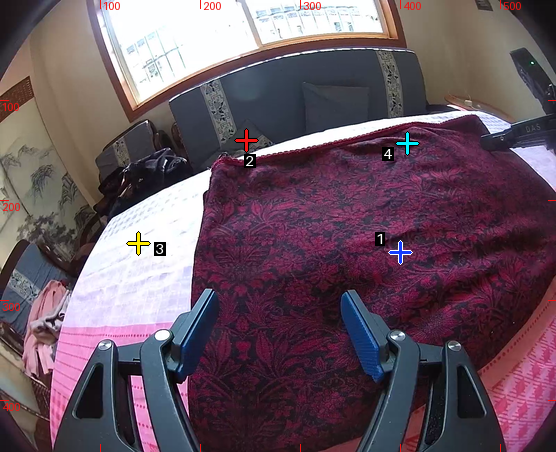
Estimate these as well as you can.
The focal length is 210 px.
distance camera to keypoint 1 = 12.0 cm
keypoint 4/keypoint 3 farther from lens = Keypoint 3
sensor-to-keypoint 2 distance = 107.2 cm
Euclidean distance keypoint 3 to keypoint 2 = 92.3 cm
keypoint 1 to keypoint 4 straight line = 14.3 cm
